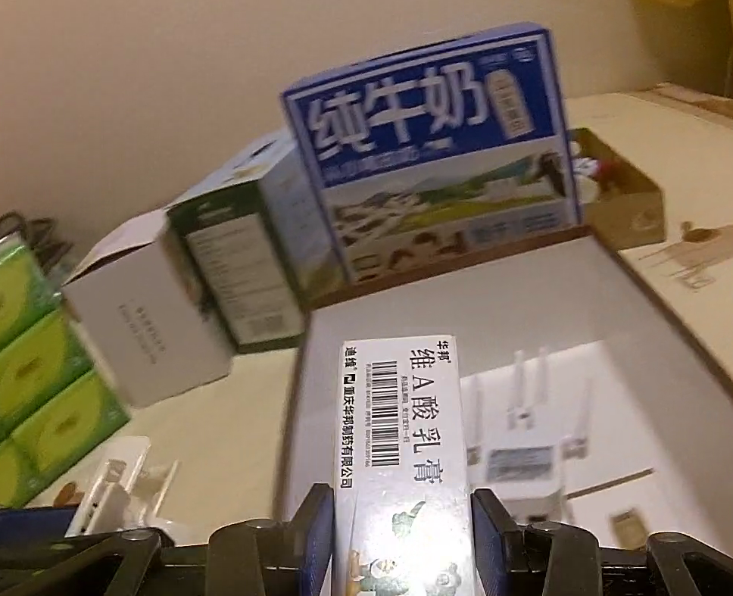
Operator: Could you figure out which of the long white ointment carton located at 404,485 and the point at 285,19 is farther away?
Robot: Farther: the point at 285,19
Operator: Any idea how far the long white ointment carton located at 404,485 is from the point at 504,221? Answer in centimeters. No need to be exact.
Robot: Best guess: 39 centimeters.
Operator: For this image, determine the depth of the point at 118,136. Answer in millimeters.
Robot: Depth: 1177 millimeters.
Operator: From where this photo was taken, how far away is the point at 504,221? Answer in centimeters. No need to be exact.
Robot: Somewhere near 49 centimeters.
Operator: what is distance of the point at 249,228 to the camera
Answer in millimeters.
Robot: 580 millimeters or so.
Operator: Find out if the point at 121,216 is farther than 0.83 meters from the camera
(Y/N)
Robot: Y.
